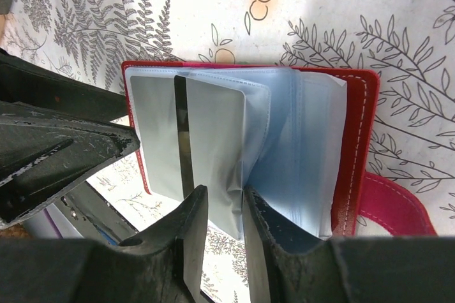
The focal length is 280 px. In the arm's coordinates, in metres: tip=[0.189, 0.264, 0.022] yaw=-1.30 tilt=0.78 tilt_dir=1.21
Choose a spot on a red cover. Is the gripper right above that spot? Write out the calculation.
Red cover: at (363, 79)
Spot straight below the gripper: (229, 186)
Offset right in the image: about 0.055 m
Offset up in the image: about 0.063 m
Image right, in the arm's axes = (cos(yaw), sin(yaw)) = (cos(-1.30), sin(-1.30)) = (0.267, -0.964)
Image up, in the arm's axes = (-sin(yaw), cos(yaw)) = (0.964, 0.267)
Move = offset right * image right + offset up * image up = 0.055 * (0.267, -0.964) + 0.063 * (0.964, 0.267) = (0.075, -0.036) m
New position = tip + move = (0.189, 0.264) + (0.075, -0.036) = (0.264, 0.228) m
Length of the move = sqrt(0.075^2 + (-0.036)^2) = 0.083 m
Lined up (within 0.02 m)? 0.083 >= 0.02, so no
